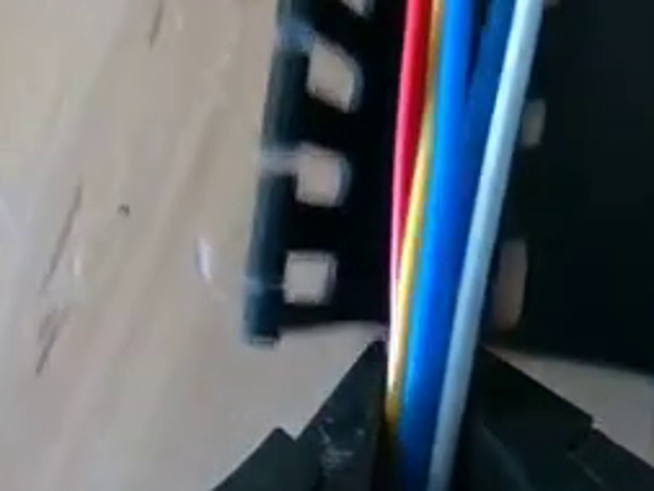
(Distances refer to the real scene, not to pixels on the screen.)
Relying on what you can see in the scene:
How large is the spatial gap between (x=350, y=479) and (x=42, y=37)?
0.416 feet

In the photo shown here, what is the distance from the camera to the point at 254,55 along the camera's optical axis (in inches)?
5.77

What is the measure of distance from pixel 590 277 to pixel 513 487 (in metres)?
0.059

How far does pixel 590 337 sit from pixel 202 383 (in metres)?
0.067

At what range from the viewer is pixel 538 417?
0.254ft

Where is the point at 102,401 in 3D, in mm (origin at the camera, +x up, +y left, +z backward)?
(-29, 41, -155)

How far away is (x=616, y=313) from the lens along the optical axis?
4.66 inches

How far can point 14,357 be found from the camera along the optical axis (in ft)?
0.532

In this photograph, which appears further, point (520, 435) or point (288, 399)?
point (288, 399)

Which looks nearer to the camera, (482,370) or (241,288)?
(482,370)

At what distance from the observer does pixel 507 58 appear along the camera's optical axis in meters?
0.086

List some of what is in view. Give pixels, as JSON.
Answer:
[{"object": "cables", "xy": [466, 104]}]

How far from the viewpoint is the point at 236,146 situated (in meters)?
0.147

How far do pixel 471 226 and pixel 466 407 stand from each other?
0.018m

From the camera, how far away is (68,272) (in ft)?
0.519

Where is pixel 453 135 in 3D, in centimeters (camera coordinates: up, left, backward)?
(1.1, -1.3, -8.6)

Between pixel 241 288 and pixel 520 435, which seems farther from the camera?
pixel 241 288

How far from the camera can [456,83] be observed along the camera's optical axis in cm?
8.7
